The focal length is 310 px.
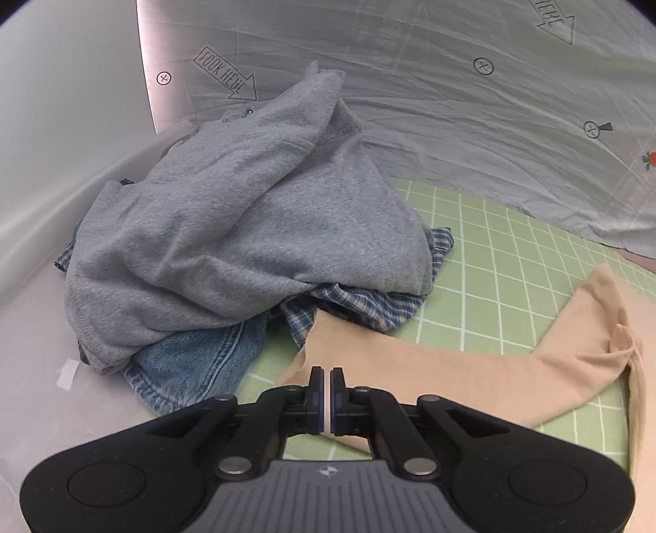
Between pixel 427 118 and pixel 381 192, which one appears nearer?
pixel 381 192

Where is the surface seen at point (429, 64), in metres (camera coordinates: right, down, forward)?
(0.141, -0.290, 0.362)

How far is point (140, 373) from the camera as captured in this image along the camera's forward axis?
196 mm

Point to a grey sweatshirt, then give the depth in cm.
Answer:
(244,239), 20.3 cm

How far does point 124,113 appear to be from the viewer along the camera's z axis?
389 mm

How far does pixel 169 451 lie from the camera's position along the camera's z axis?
0.185 feet

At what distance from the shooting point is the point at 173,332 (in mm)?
197

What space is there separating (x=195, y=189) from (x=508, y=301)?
0.930 feet

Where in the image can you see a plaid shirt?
[370, 306]

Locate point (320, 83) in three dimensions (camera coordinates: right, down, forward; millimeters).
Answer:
(-6, -155, 232)

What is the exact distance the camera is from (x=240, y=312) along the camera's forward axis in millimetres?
199

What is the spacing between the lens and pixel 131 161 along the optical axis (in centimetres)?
38.3

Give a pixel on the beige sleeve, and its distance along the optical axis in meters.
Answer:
(475, 373), 0.210 meters

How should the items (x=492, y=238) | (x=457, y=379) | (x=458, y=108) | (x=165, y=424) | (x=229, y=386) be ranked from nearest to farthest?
(x=165, y=424) → (x=229, y=386) → (x=457, y=379) → (x=492, y=238) → (x=458, y=108)

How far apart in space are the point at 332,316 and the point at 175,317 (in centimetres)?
10.7

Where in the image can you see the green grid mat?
(487, 255)

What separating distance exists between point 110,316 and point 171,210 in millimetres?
83

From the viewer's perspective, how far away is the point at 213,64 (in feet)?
1.39

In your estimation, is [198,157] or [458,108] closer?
[198,157]

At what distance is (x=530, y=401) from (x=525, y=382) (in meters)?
0.02

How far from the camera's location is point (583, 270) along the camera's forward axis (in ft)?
1.04
